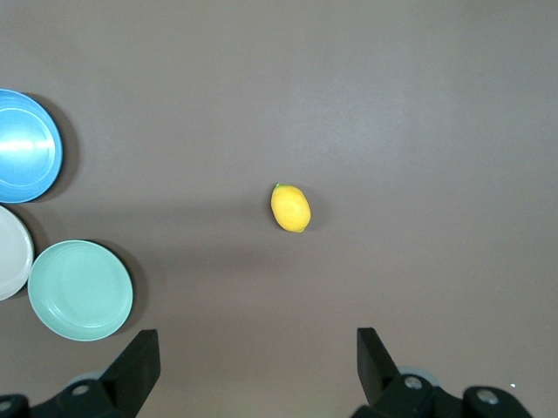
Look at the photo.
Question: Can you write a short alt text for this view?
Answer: A yellow lemon sits on a plain grey surface, with some round plates off to the left.

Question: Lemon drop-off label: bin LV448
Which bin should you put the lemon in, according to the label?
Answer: Bin LV448

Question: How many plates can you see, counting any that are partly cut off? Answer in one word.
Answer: Three

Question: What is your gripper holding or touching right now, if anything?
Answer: My gripper isn't holding or touching anything.

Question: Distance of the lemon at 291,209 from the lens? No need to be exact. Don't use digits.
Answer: twenty-two inches

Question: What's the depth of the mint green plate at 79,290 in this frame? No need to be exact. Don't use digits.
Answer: twenty-five inches

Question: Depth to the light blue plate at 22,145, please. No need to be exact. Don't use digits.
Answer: twenty-four inches

